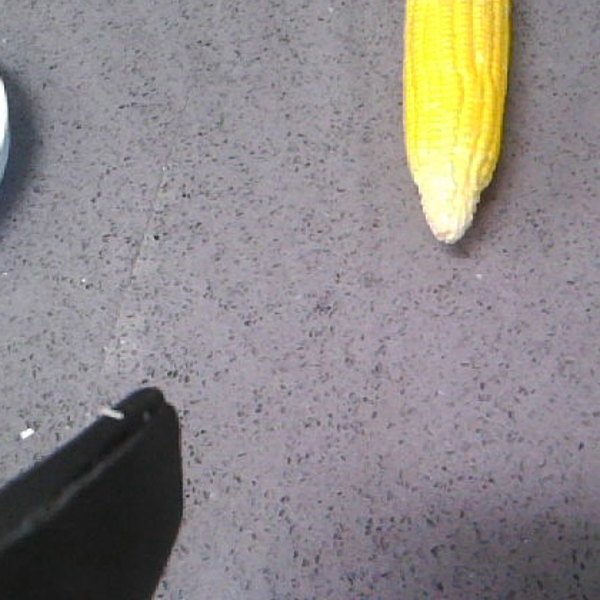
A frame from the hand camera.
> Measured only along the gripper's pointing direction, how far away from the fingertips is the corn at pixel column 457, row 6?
Around 9.6 inches forward.
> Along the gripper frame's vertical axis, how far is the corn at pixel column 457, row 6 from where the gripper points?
Shift 2.3 inches up.
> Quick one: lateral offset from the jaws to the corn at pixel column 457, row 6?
Best guess: 1.0 inches right.
